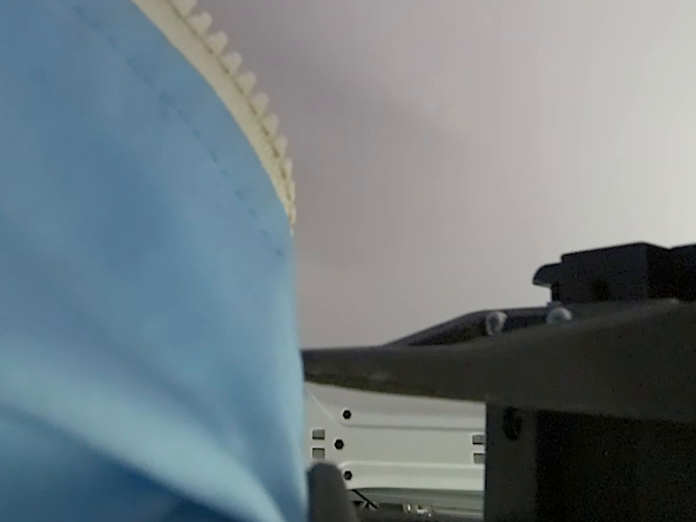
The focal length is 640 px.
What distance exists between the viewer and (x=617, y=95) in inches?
26.87

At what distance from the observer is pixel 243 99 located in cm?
8.4

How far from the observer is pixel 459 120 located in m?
0.707

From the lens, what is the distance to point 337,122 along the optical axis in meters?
0.722

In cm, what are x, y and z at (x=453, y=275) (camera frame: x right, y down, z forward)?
(11.7, 0.9, 77.6)

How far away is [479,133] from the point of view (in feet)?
2.334

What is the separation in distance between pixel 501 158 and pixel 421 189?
0.092 metres

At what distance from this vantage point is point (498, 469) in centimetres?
16.7

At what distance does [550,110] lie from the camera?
2.279ft

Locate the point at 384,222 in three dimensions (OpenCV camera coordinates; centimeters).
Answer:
(3.9, -4.7, 76.2)

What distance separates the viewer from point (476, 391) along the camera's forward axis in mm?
137

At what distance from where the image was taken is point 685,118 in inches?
26.96

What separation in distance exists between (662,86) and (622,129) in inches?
2.11

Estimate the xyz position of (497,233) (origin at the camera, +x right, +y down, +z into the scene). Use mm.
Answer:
(163, -35, 751)
